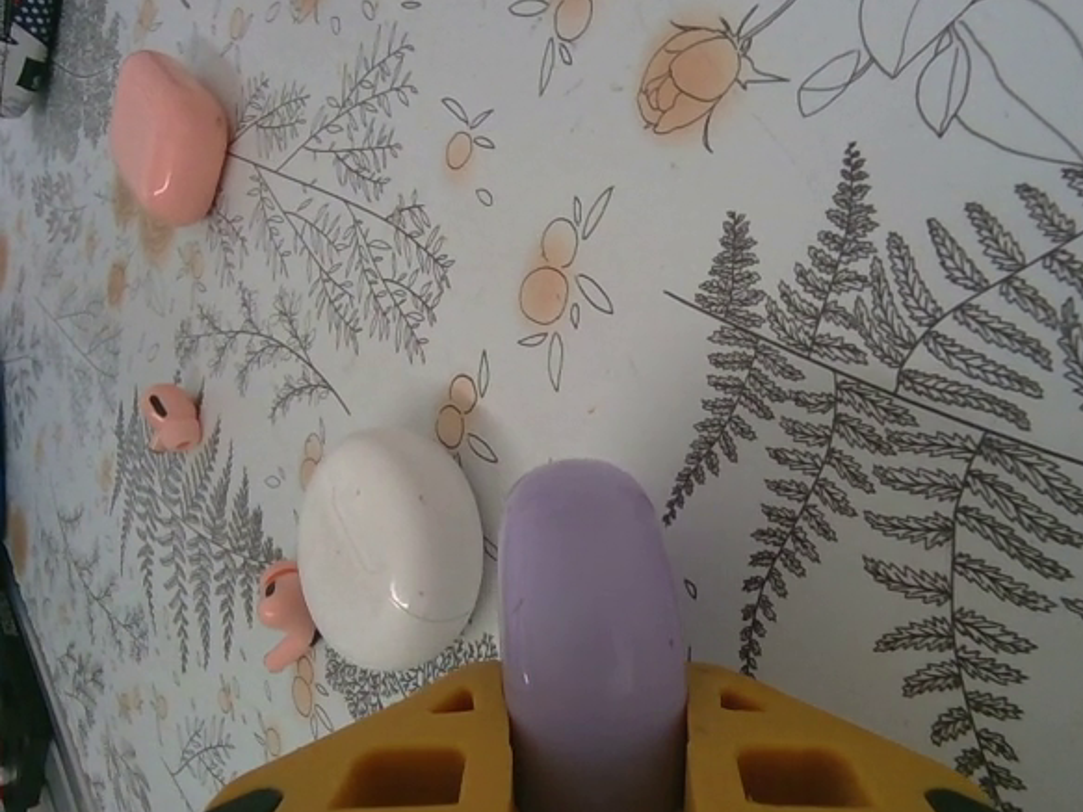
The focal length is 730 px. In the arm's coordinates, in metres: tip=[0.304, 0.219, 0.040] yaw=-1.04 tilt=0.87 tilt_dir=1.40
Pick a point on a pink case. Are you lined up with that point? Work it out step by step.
Pink case: at (168, 136)
Spot straight below the gripper: (714, 668)
Gap right in the picture ~ -0.174 m
Gap up in the picture ~ 0.134 m
Picture right, in the arm's axes = (cos(yaw), sin(yaw)) = (cos(-1.04), sin(-1.04)) = (0.506, -0.862)
Picture up, in the arm's axes = (-sin(yaw), cos(yaw)) = (0.862, 0.506)
Move = gap right * picture right + gap up * picture up = -0.174 * (0.506, -0.862) + 0.134 * (0.862, 0.506) = (0.027, 0.218) m
New position = tip + move = (0.304, 0.219) + (0.027, 0.218) = (0.331, 0.437) m
Distance to move = sqrt(0.027**2 + 0.218**2) = 0.220 m
Lined up (within 0.02 m)? 0.220 >= 0.02, so no
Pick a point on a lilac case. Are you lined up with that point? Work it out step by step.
Lilac case: at (586, 601)
Spot straight below the gripper: (714, 668)
Gap right in the picture ~ 0.012 m (as if seen from straight overhead; perspective puts the point's pixel left of the landing spot)
Gap up in the picture ~ 0.016 m
Picture right, in the arm's axes = (cos(yaw), sin(yaw)) = (cos(-1.04), sin(-1.04)) = (0.506, -0.862)
Picture up, in the arm's axes = (-sin(yaw), cos(yaw)) = (0.862, 0.506)
Move = gap right * picture right + gap up * picture up = 0.012 * (0.506, -0.862) + 0.016 * (0.862, 0.506) = (0.020, -0.002) m
New position = tip + move = (0.304, 0.219) + (0.020, -0.002) = (0.324, 0.217) m
Distance to move = sqrt(0.020**2 + (-0.002)**2) = 0.02010 m
Lined up (within 0.02 m)? 0.02010 >= 0.02, so no
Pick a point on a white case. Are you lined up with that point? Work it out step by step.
White case: at (391, 547)
Spot straight below the gripper: (714, 668)
Gap right in the picture ~ -0.056 m
Gap up in the picture ~ 0.018 m
Picture right, in the arm's axes = (cos(yaw), sin(yaw)) = (cos(-1.04), sin(-1.04)) = (0.506, -0.862)
Picture up, in the arm's axes = (-sin(yaw), cos(yaw)) = (0.862, 0.506)
Move = gap right * picture right + gap up * picture up = -0.056 * (0.506, -0.862) + 0.018 * (0.862, 0.506) = (-0.013, 0.057) m
New position = tip + move = (0.304, 0.219) + (-0.013, 0.057) = (0.291, 0.276) m
Distance to move = sqrt((-0.013)**2 + 0.057**2) = 0.058 m
Lined up (within 0.02 m)? 0.058 >= 0.02, so no
